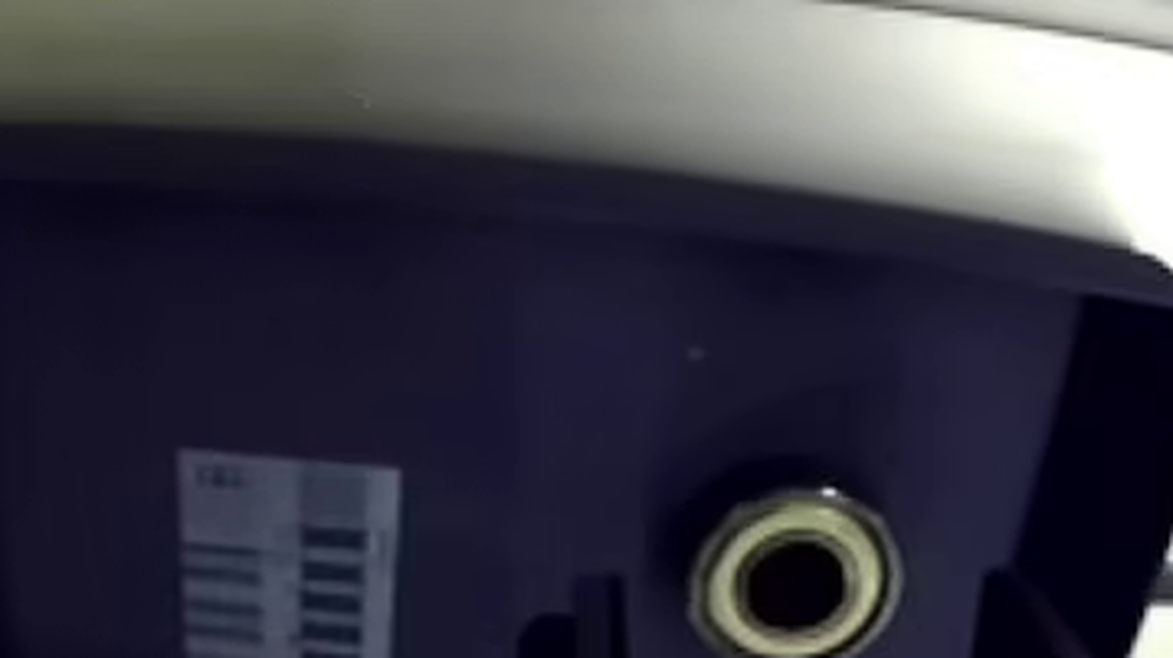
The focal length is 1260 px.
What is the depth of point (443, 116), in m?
0.177
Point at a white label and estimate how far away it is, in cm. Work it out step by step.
Location: (283, 515)
Opposite edges: (181, 582), (391, 593)
Apparent size = √((391 - 181)² + (593 - 582)²) = 210 px
Actual size ≈ 3.6 cm
Distance from the camera = focal length · actual size / apparent size = 1260 · 3.6 / 210 = 21.6 cm
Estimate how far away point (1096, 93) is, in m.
0.176
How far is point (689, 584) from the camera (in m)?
0.197
